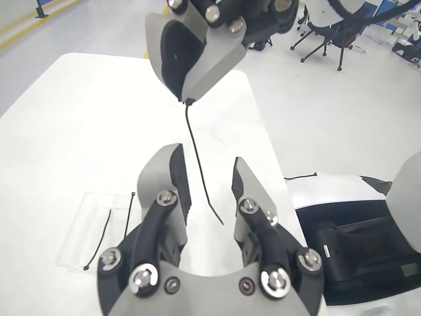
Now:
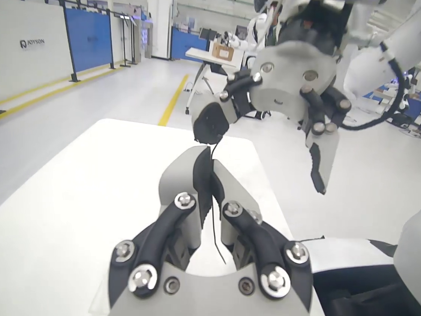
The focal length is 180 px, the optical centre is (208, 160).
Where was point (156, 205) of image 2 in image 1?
[133, 150]
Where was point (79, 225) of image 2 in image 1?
[49, 176]
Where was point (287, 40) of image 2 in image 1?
out of view
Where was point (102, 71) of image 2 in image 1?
[71, 0]
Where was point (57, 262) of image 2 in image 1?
[30, 214]
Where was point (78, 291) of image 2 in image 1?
[55, 240]
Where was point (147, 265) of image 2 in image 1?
on the gripper
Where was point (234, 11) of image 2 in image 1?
out of view
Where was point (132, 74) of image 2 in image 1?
[106, 0]
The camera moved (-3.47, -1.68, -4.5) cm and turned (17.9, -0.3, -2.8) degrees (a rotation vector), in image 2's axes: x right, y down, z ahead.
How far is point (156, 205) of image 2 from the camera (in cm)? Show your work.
Match in image 1: (133, 150)
Lens distortion: small
Corrected for the turn = (133, 150) rotated by (-17.9, 0.3, 2.8) degrees = (131, 203)
Disparity in x = 131 − 156 = -25 px
Pixels from centre = 131 − 208 = -77 px
Depth = (focal length × move right − pixels from centre × move ahead) / disparity = (180 × (-3.47) − (-77) × (-4.5)) / (-25) = (-624.6 − 346.5) / (-25) = -971.1 / (-25) = 38.8 cm
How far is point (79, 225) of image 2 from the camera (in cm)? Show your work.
Match in image 1: (49, 176)
Lens distortion: too large to triangulate
Estimated depth ≈ 31.6 cm
